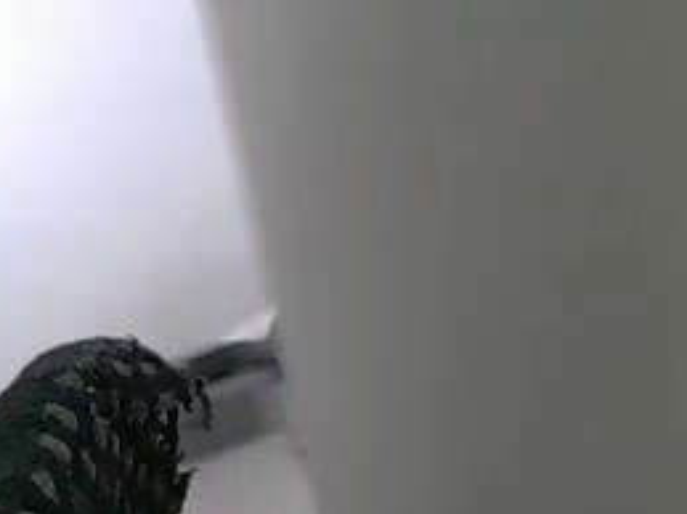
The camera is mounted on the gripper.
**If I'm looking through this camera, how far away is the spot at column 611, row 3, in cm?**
4.6 centimeters or so.

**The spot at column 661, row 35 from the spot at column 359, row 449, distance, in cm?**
It comes to 2.6 centimeters.

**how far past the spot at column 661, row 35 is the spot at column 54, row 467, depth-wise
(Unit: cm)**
Something like 2.8 centimeters.

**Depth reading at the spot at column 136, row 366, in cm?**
It's about 9.0 centimeters away.

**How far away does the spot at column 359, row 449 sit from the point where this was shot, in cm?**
About 5.8 centimeters from the camera.

